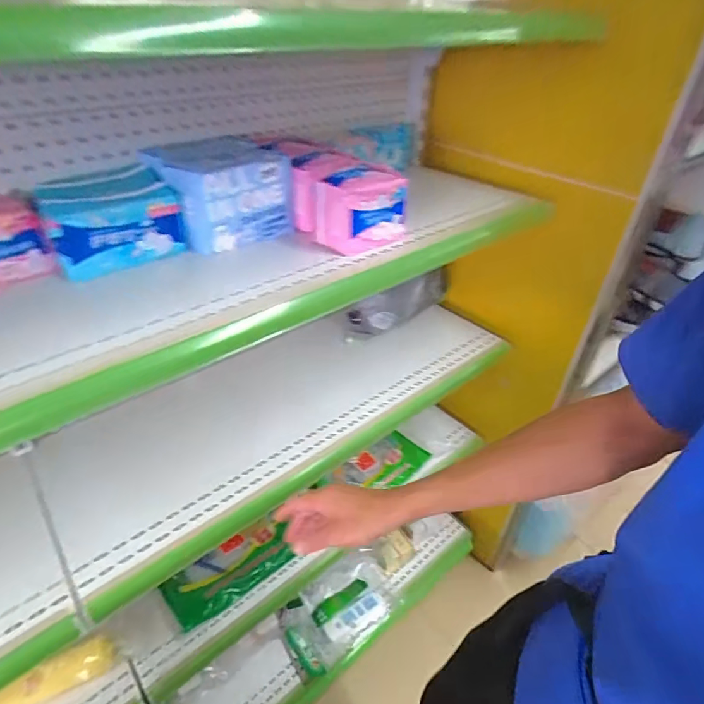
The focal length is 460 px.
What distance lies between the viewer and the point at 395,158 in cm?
90.8

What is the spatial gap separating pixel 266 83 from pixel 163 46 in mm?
418

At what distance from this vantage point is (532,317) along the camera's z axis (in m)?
1.235

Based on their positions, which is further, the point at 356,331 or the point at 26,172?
the point at 356,331

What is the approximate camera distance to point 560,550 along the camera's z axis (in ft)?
4.399

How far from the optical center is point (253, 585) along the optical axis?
2.903ft

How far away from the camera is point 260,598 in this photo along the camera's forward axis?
2.933 feet

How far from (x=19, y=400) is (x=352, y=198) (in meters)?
0.421

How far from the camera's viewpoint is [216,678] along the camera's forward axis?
1.083 metres

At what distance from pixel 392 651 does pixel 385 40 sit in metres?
1.464

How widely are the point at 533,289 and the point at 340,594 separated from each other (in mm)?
950

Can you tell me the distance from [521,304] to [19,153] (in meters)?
1.083

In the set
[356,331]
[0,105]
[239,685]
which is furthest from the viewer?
[239,685]

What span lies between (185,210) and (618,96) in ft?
1.993

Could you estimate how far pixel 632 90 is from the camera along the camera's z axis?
2.089ft

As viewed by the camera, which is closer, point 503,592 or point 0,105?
point 0,105

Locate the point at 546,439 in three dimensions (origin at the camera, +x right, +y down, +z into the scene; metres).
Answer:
(0.197, 0.089, 0.463)

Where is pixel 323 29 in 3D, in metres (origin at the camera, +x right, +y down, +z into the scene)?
(-0.025, -0.283, 0.401)

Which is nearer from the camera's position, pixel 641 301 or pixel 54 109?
pixel 54 109

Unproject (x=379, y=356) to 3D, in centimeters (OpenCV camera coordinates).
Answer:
(6.2, 0.9, 103.6)

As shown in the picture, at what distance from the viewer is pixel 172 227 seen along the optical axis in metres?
0.606

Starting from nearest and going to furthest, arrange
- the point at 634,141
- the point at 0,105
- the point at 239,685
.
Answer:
the point at 0,105 → the point at 634,141 → the point at 239,685

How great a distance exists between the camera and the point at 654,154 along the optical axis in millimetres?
708
